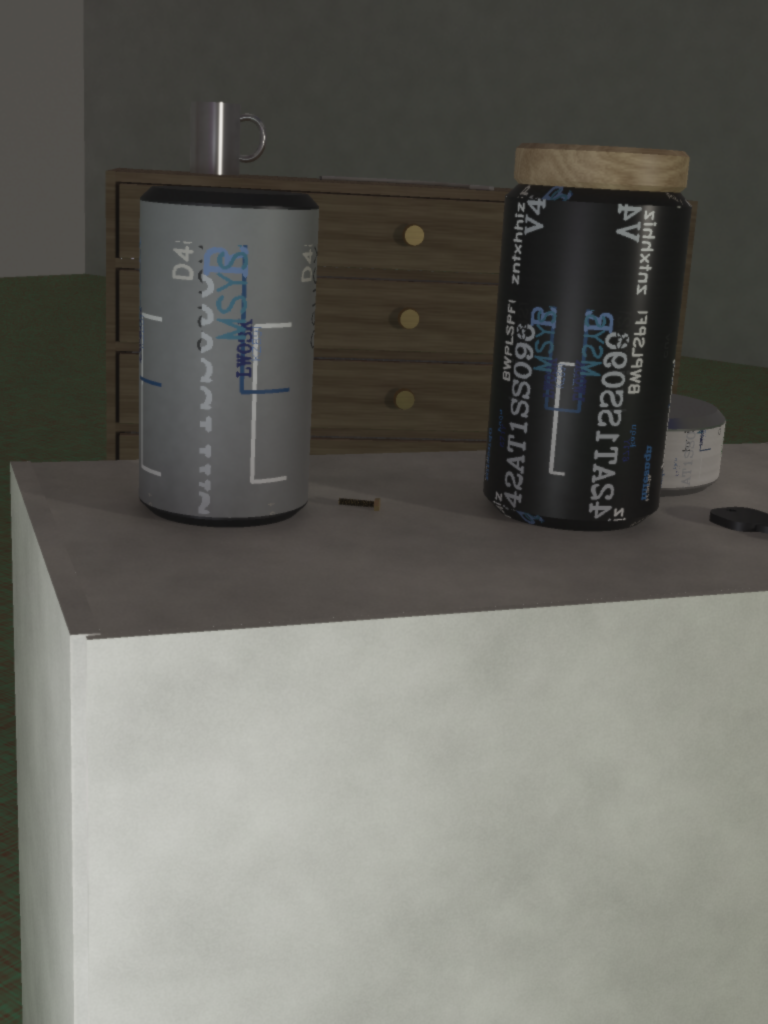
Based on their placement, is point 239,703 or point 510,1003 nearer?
point 239,703

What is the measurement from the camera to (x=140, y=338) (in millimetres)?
488

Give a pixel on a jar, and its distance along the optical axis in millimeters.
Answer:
(586, 334), 485 millimeters

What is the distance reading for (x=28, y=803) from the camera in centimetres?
54.8

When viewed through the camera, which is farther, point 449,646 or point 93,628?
point 449,646

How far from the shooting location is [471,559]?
0.47 meters

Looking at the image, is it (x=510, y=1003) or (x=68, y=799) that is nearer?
(x=68, y=799)

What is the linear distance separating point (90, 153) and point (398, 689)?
5.66m

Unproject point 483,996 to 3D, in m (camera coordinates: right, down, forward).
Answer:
(0.034, 0.168, 0.453)

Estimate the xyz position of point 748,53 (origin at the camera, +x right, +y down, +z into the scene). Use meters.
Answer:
(1.090, -1.371, 3.905)

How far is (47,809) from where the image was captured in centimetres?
46.4

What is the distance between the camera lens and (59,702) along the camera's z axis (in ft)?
1.34

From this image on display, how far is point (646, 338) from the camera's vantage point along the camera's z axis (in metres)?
0.49

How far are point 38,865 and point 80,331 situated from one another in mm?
3663

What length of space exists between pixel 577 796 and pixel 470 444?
128.7 centimetres

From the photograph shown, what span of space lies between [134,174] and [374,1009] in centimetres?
131.2

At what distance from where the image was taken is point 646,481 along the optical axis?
50.9 cm

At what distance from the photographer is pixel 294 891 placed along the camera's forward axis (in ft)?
1.36
